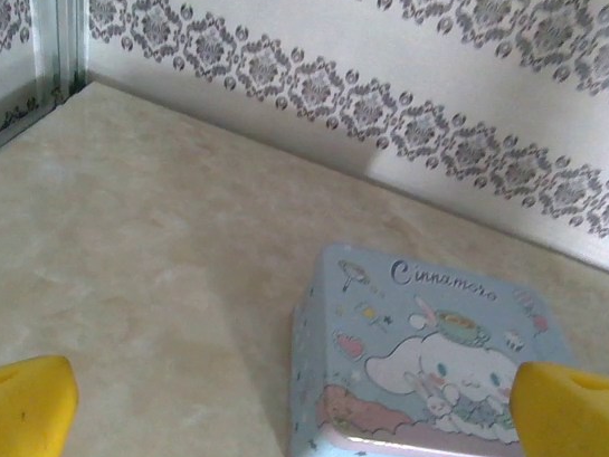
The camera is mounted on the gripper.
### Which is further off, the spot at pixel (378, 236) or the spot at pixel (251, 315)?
The spot at pixel (378, 236).

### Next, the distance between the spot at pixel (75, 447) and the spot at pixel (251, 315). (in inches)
Approximately 5.4 inches.

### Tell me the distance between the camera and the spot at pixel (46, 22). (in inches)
Approximately 17.0 inches.

